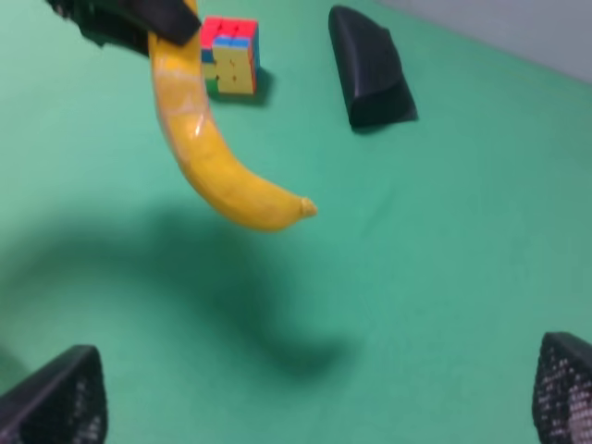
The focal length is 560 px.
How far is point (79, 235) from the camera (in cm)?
47.8
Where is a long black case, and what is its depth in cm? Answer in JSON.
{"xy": [370, 70], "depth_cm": 56.4}
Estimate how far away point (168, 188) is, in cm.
51.4
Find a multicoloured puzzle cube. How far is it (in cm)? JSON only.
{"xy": [230, 55], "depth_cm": 58.0}
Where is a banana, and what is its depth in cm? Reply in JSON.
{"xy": [208, 157], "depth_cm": 34.3}
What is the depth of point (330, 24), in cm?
65.7
